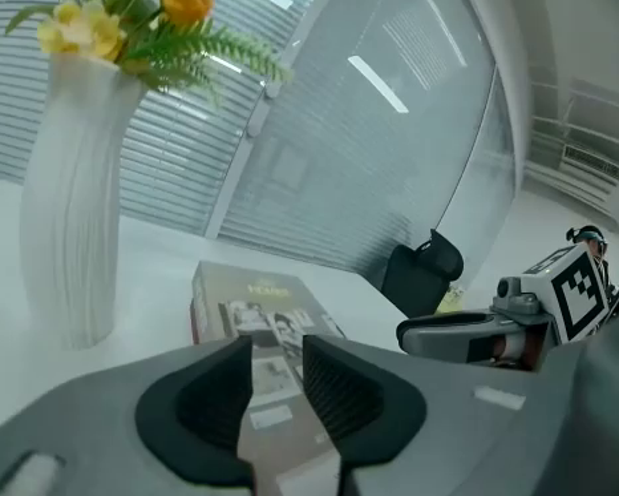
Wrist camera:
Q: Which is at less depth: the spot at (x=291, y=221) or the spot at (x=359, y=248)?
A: spot at (x=291, y=221)
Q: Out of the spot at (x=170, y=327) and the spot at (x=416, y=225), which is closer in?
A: spot at (x=170, y=327)
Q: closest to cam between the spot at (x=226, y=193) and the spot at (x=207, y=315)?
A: spot at (x=207, y=315)
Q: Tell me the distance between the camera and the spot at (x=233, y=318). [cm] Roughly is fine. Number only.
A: 19
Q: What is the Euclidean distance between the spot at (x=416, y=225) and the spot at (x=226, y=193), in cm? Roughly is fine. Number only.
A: 88
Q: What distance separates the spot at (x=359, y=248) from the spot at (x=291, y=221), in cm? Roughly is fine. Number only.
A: 34
